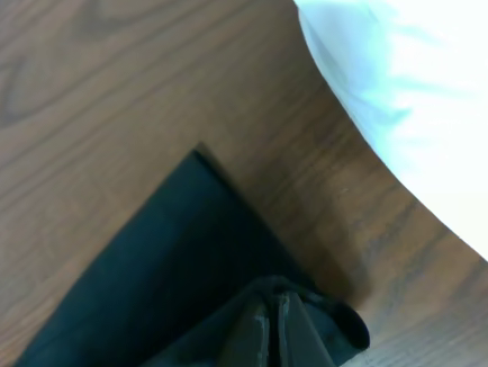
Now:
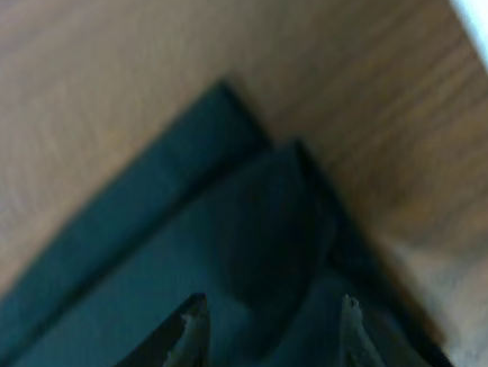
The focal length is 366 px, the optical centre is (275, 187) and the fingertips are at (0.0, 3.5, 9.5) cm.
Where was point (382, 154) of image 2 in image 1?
[301, 194]
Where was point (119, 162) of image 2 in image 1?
[126, 217]
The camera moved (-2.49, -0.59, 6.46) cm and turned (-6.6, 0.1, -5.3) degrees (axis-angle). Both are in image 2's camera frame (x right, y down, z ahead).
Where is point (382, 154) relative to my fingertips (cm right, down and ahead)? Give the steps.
In image 1: (301, 194)
Lens distortion: small
With the camera's turn undone = (301, 194) rotated by (6.6, -0.1, 5.3) degrees = (302, 154)
Disparity in x = 302 - 382 = -80 px
Pixels from centre = 302 - 275 = 27 px
Depth = (focal length * move right - pixels from centre * move ahead) / disparity = (366 * (-2.49) - 27 * 6.46) / (-80) = (-911.34 - 174.42) / (-80) = -1085.76 / (-80) = 13.6 cm
Right of the camera = (x - centre x) * depth / focal length = (382 - 275) * 13.6 / 366 = 4.0 cm
Down from the camera = (y - centre y) * depth / focal length = (154 - 187) * 13.6 / 366 = -1.2 cm
Offset = (right, down, depth) - fingertips = (4.0, -1.2, 13.6) - (0.0, 3.5, 9.5) = (4.0, -4.7, 4.1) cm
If I closed now, would that point be between the fingertips? no
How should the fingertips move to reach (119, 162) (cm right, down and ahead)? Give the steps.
In image 1: (126, 217)
Lens distortion: small
With the camera's turn undone = (126, 217) rotated by (6.6, -0.1, 5.3) degrees = (125, 161)
Disparity in x = 125 - 119 = 6 px, too small to triangulate
Depth ~ 16.4 cm
Right of the camera = (x - centre x) * depth / focal length = (119 - 275) * 16.4 / 366 = -7.0 cm
Down from the camera = (y - centre y) * depth / focal length = (162 - 187) * 16.4 / 366 = -1.1 cm
Offset = (right, down, depth) - fingertips = (-7.0, -1.1, 16.4) - (0.0, 3.5, 9.5) = (-7.0, -4.6, 6.9) cm
If I closed now, would that point be between the fingertips? no
